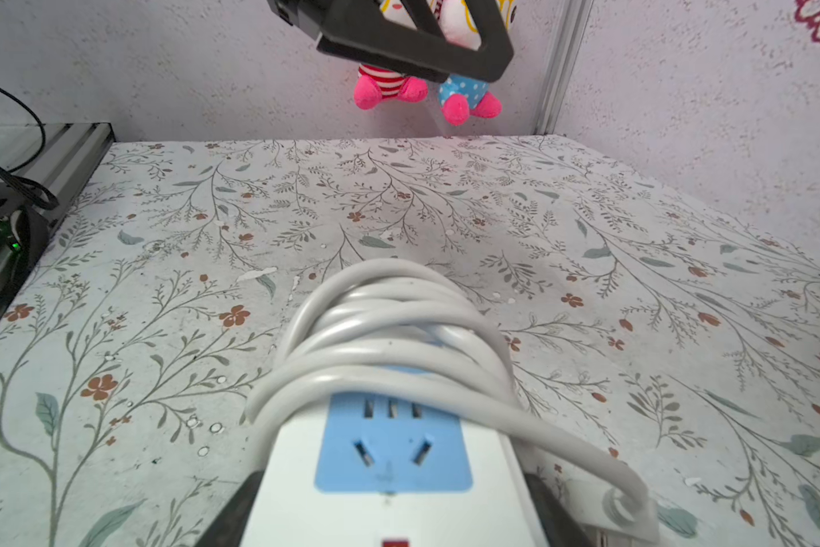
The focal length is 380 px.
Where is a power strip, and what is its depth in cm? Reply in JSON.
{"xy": [393, 535], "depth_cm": 6.6}
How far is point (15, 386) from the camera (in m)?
0.200
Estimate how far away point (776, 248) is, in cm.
41.3
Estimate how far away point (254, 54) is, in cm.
55.4
